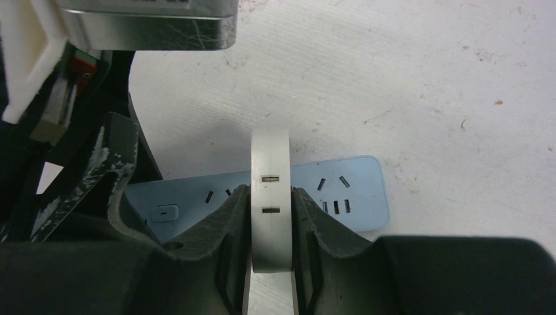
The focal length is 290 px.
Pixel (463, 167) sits 18.9cm from the camera.
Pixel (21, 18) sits 6.4cm from the camera.
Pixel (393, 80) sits 20.7cm from the camera.
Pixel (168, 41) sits 7.2cm from the camera.
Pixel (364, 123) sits 20.3cm from the camera.
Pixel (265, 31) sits 22.8cm from the camera.
